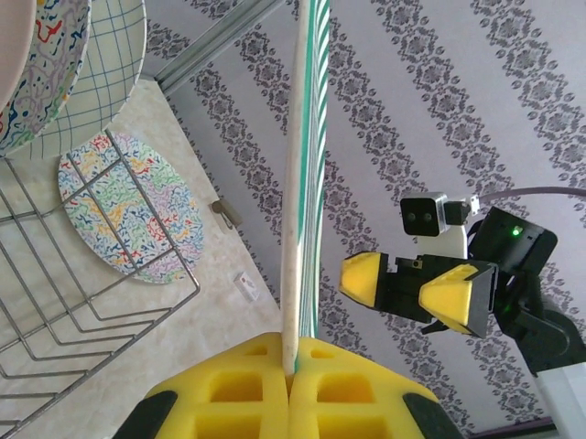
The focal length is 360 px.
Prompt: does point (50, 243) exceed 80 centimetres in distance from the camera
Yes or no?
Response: no

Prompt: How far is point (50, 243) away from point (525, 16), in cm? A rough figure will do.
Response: 78 centimetres

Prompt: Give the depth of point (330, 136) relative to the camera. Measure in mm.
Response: 734 millimetres

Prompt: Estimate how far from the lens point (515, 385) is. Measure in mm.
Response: 725 millimetres

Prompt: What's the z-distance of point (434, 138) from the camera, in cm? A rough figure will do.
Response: 67 centimetres

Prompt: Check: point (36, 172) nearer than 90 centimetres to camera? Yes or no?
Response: yes

